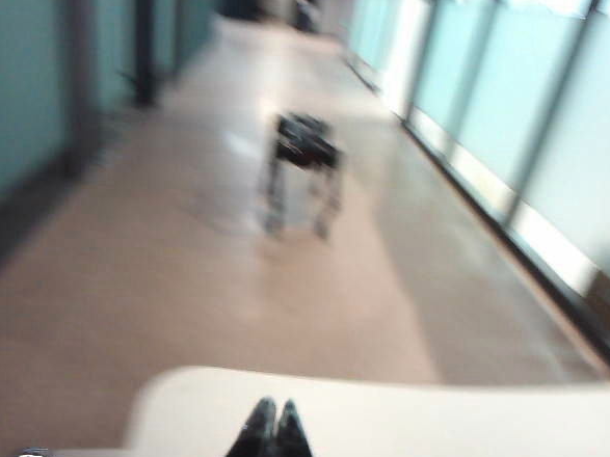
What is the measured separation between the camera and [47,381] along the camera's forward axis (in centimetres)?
134.9

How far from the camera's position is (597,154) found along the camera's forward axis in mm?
1960

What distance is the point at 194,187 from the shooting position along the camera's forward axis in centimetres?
264.6

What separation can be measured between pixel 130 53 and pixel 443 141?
2.315m

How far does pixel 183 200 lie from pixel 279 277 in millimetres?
810

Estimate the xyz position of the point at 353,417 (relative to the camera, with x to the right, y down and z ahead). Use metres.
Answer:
(0.044, 0.169, 0.422)

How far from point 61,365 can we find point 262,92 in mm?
3964

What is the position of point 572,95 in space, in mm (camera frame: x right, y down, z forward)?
(1235, -618, 2153)

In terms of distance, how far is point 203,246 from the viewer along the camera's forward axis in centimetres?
210.1

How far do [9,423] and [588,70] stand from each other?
247.3 cm

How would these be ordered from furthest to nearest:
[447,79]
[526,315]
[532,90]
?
[447,79]
[532,90]
[526,315]

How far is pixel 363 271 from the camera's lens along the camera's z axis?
2104 mm

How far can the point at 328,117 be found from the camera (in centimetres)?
447.5

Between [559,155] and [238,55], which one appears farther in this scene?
[238,55]

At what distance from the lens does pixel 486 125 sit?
2.952 meters

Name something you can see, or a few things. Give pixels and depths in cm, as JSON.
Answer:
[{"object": "white table", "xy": [418, 429], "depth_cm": 41.9}]

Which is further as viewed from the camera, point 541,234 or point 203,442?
point 541,234

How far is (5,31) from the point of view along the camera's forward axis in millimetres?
1644
